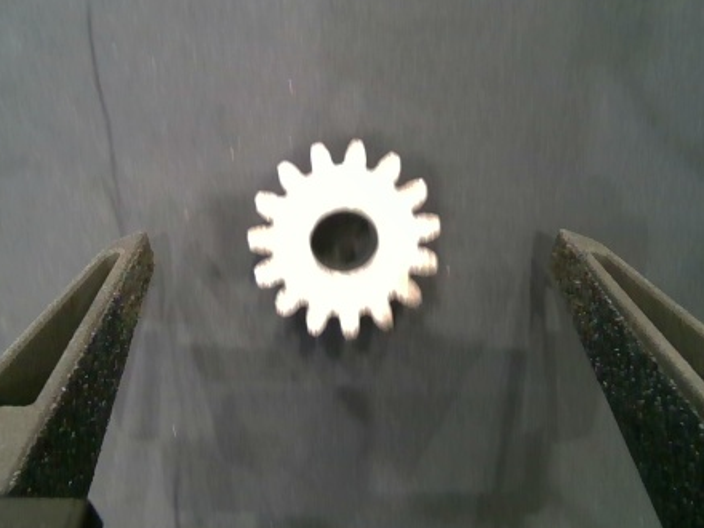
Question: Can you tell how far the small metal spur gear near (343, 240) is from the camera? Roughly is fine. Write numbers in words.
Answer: thirteen centimetres

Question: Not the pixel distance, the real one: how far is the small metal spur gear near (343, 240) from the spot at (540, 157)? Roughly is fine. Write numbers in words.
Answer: five centimetres

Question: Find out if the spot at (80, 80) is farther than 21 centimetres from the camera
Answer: no

